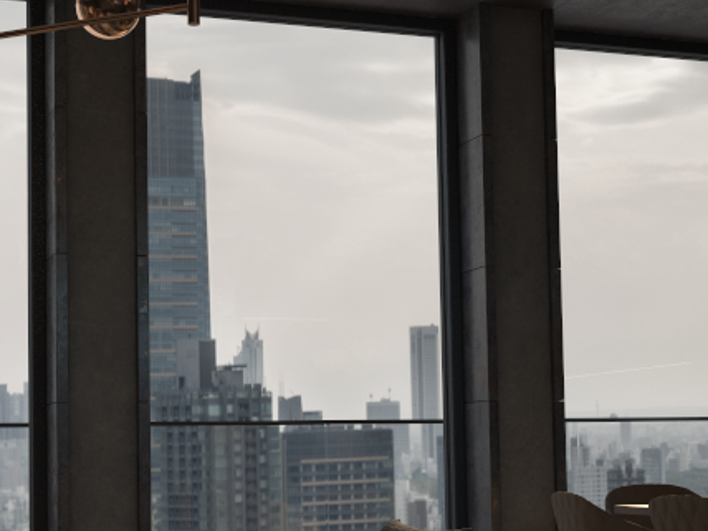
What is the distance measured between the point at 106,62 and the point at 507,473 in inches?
98.0

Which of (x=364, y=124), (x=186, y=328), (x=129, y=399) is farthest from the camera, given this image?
(x=364, y=124)

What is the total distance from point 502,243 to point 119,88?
1835 millimetres

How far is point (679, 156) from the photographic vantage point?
7.34 metres

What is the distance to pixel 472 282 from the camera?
6.67 metres

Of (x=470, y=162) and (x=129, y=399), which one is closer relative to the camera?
(x=129, y=399)

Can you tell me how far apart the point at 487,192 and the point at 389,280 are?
0.60 meters

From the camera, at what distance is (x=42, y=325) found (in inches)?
239

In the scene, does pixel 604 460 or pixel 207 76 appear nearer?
pixel 207 76

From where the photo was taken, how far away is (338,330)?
6.58 metres

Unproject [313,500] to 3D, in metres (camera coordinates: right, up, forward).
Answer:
(-0.18, -1.04, 6.44)

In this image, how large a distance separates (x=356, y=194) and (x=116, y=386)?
1493mm

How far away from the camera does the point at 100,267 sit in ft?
19.6

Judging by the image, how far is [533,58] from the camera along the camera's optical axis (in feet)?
22.3

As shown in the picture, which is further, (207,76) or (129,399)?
(207,76)

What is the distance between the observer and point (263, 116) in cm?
659

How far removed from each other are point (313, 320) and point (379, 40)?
4.42 ft

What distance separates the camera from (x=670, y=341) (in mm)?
7191

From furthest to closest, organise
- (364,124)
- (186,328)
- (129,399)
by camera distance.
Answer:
(364,124) → (186,328) → (129,399)

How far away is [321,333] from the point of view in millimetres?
6553

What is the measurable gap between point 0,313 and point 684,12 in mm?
3425

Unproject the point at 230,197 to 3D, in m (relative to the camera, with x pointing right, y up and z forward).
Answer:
(-0.55, 0.30, 6.49)

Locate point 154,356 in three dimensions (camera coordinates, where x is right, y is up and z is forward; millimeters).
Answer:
(-859, -394, 6269)
